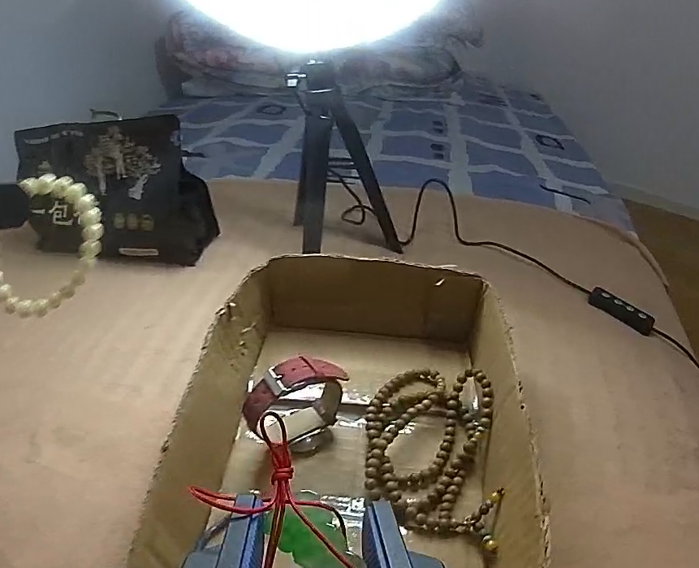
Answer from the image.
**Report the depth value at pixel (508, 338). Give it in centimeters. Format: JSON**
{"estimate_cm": 29.0}

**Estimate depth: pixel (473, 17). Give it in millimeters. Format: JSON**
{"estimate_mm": 1011}

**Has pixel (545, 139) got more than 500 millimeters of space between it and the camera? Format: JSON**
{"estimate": true}

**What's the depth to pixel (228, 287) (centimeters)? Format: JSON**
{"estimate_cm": 43.8}

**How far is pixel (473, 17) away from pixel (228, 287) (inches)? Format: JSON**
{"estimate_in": 36.8}

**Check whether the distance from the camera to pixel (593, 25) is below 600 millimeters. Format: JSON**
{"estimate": false}

